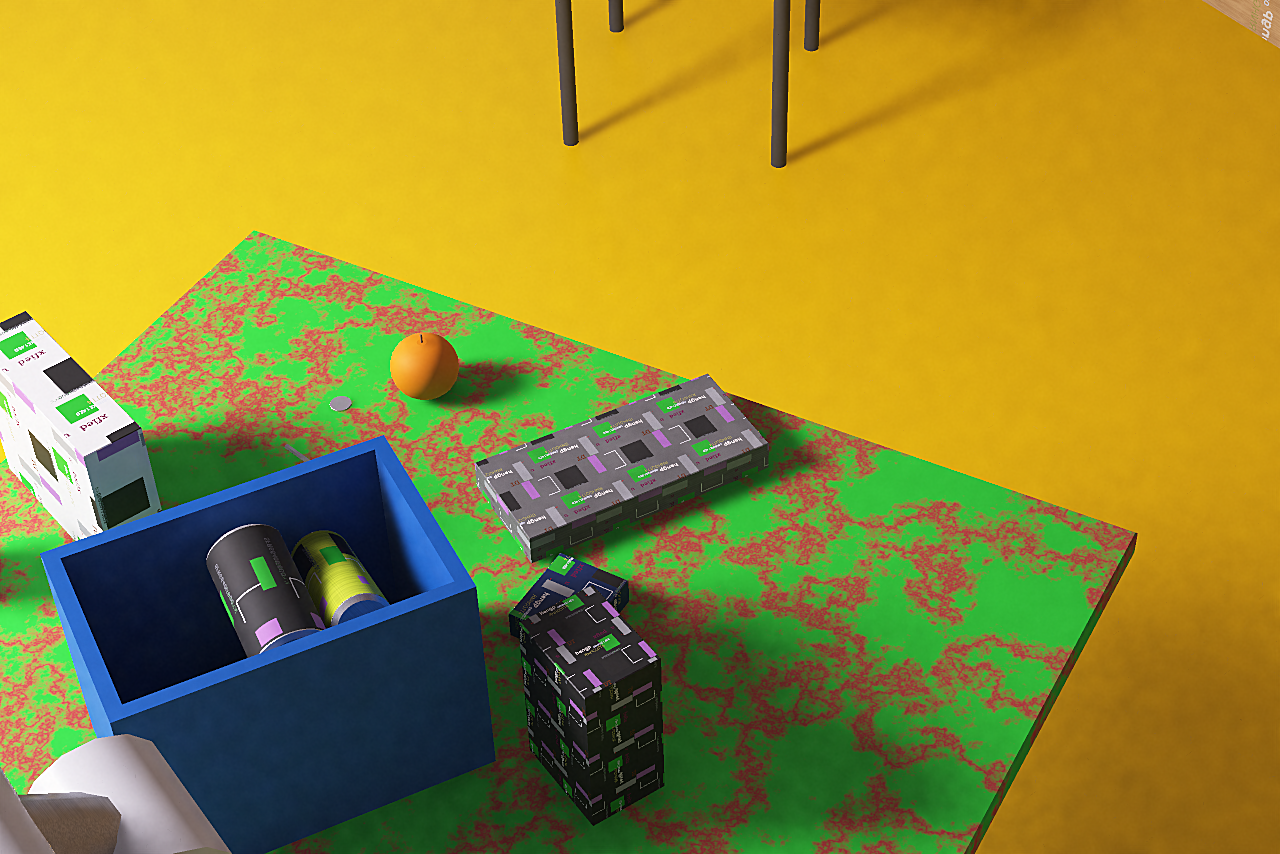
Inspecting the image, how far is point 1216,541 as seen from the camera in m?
3.178

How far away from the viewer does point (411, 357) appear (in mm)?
2187

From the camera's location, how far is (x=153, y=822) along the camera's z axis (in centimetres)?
136.6

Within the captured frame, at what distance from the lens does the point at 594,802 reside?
181.1cm

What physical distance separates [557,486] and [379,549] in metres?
0.220

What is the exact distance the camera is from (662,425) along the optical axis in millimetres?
2142

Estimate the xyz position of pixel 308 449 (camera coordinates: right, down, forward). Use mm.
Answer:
(-331, 22, 2179)

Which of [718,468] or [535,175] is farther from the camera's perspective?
[535,175]

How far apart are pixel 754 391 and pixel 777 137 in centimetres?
60.0

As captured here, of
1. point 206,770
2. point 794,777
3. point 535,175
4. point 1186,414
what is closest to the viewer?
point 206,770

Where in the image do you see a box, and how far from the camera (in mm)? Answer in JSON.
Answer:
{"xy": [69, 436], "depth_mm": 1946}

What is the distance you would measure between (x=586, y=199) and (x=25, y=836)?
103.78 inches

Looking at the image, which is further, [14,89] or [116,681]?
[14,89]

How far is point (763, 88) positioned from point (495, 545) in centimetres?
215.2

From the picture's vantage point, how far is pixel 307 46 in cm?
420.6

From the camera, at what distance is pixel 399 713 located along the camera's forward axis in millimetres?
1787

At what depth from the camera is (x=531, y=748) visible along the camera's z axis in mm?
1886

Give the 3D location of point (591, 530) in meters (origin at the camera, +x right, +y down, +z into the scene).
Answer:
(-0.046, 0.098, 2.069)
